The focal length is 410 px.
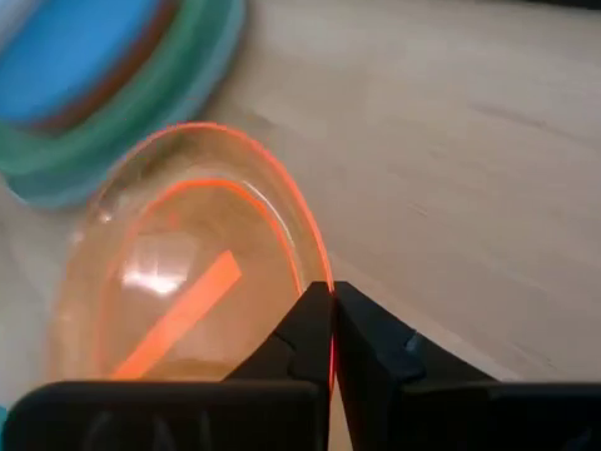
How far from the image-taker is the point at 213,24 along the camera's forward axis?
0.927 feet

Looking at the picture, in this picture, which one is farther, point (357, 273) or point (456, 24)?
point (456, 24)

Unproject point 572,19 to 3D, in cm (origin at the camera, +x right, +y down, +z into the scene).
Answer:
(12.9, -9.7, 19.6)

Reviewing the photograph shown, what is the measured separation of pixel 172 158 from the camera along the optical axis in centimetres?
15.4

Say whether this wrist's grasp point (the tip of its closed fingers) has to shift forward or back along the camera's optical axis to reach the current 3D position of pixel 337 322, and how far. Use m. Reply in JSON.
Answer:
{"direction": "back", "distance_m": 0.020}

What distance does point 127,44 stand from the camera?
0.274 metres

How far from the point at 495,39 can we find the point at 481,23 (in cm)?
1.5

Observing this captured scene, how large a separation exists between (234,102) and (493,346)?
0.706 ft

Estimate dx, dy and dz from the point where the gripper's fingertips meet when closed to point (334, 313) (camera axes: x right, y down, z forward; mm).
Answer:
(0, 0, -20)

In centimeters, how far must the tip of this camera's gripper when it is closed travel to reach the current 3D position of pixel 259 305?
4.5

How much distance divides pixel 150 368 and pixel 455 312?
4.75 inches

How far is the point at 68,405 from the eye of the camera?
3.4cm

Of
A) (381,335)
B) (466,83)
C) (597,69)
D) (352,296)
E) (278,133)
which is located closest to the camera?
(381,335)

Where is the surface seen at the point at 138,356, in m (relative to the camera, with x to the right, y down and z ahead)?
(-0.062, 0.050, 0.153)

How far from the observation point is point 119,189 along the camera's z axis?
158 millimetres

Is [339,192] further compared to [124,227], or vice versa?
[339,192]

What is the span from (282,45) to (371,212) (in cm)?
15.1

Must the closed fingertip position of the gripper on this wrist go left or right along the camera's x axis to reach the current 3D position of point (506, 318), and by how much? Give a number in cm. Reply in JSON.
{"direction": "right", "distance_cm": 7.0}

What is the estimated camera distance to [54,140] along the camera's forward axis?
293 mm

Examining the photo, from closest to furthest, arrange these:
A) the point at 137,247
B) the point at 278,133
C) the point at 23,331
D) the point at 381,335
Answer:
the point at 381,335
the point at 137,247
the point at 278,133
the point at 23,331

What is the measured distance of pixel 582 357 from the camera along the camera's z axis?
14.0cm

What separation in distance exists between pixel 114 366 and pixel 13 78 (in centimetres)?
30.2

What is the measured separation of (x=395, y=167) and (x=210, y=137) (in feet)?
0.313

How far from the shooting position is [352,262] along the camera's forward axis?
19.2cm

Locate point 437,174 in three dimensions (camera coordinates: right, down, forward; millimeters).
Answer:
(64, -24, 192)

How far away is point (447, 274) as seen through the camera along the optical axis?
17.1 cm

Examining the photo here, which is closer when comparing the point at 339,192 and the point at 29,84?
the point at 339,192
